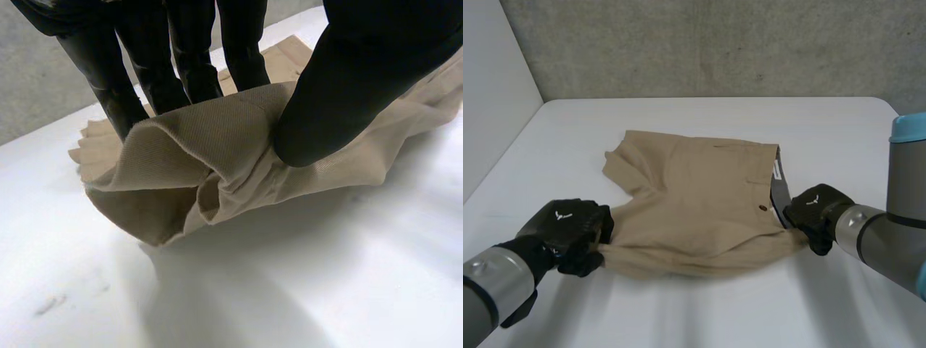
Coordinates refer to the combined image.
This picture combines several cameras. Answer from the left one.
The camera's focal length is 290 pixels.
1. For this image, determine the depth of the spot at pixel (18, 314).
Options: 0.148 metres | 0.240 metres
0.240 metres
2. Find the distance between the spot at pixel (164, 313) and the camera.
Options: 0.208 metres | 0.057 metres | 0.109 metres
0.208 metres
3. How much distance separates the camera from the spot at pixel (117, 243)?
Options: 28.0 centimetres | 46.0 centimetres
28.0 centimetres
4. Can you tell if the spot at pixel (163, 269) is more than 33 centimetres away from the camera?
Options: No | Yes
No
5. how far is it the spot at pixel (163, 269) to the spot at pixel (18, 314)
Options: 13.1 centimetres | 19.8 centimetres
13.1 centimetres
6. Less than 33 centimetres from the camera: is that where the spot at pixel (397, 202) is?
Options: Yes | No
Yes
